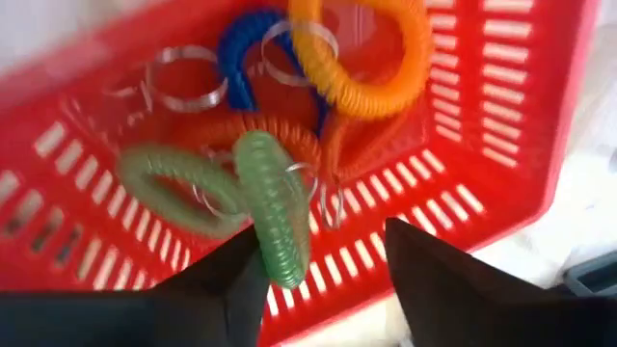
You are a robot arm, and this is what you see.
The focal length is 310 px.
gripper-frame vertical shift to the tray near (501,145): 1.0 inches up
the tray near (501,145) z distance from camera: 4.5 inches
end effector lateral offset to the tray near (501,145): 2.4 inches right
